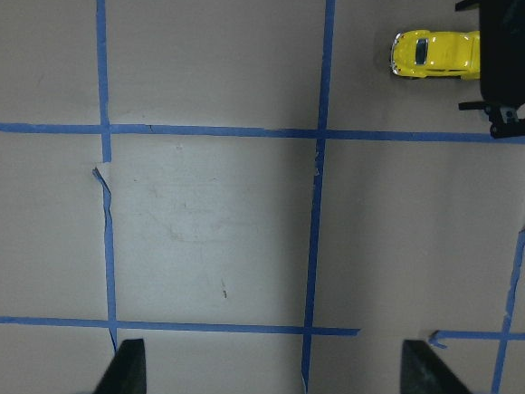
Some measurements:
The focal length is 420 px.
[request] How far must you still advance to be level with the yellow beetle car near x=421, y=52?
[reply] 27.9 centimetres
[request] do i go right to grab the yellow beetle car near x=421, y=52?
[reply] yes
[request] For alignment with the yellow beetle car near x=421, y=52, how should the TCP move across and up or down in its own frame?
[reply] 16.8 centimetres right, 17.3 centimetres up
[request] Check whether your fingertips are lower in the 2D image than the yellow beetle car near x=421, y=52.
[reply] yes
